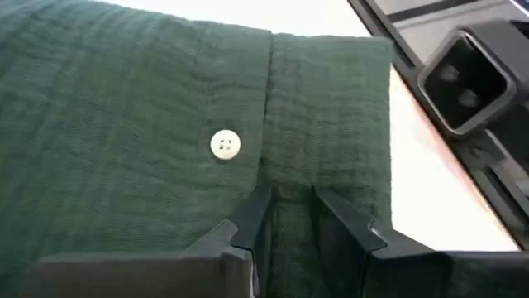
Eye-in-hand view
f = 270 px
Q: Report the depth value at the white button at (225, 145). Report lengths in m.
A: It's 0.129 m away.
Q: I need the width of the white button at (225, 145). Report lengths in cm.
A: 1.5 cm, roughly.
